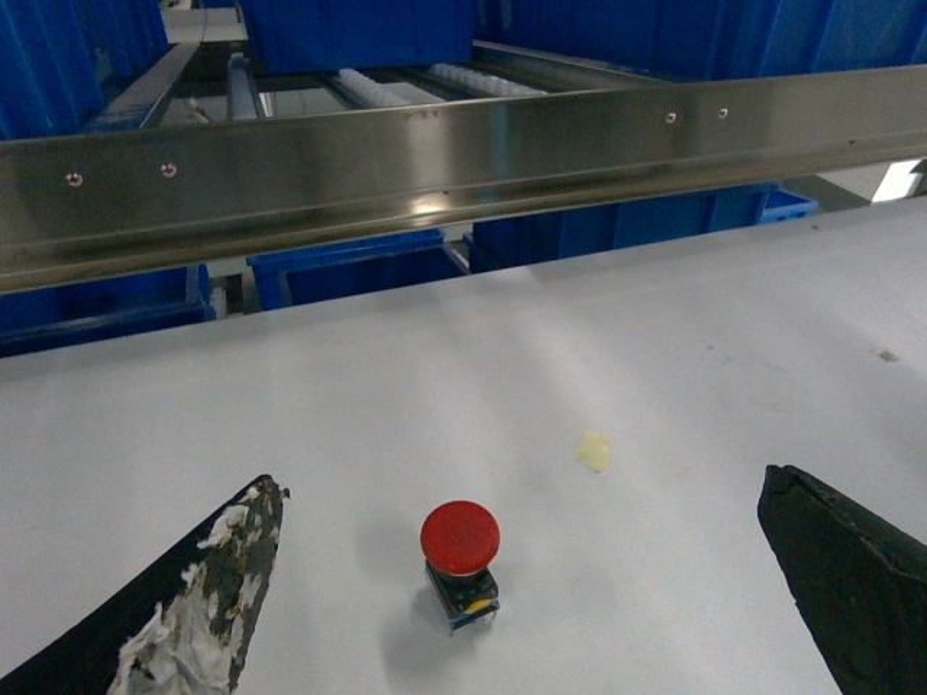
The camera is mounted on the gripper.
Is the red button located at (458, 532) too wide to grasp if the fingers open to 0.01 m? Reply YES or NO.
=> YES
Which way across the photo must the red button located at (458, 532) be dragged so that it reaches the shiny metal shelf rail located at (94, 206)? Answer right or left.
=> left
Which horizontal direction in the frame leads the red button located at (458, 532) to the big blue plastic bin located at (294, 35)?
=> left
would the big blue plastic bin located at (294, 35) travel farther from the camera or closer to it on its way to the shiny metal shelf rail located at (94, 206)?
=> closer
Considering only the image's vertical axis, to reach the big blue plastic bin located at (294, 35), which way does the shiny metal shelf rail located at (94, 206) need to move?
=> up
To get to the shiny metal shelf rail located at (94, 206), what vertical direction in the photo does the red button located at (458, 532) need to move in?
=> up
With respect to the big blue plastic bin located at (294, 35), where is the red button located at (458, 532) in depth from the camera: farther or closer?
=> closer
